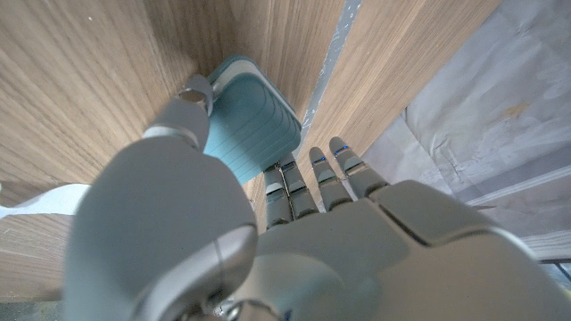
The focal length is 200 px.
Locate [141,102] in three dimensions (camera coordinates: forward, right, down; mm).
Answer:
(152, -107, -44)

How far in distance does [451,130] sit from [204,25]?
0.417m

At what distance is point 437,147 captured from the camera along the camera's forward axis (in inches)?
14.96

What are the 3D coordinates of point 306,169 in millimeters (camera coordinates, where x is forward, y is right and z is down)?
(437, 55, 9)

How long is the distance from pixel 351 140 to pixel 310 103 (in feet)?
0.669

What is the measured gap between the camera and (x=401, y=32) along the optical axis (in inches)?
8.86

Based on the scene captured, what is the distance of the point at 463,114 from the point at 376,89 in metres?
0.163

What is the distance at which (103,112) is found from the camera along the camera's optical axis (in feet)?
0.476

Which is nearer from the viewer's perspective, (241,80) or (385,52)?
(241,80)

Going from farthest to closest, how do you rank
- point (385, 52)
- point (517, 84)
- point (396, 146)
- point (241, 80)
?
point (396, 146), point (517, 84), point (385, 52), point (241, 80)

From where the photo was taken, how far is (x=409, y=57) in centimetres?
27.2

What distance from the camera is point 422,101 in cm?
38.7

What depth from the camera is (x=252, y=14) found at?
0.138 meters

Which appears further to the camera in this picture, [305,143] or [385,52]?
[305,143]

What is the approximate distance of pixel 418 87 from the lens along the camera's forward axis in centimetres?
36.6

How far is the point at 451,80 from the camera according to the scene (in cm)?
33.7

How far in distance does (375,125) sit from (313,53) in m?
0.280
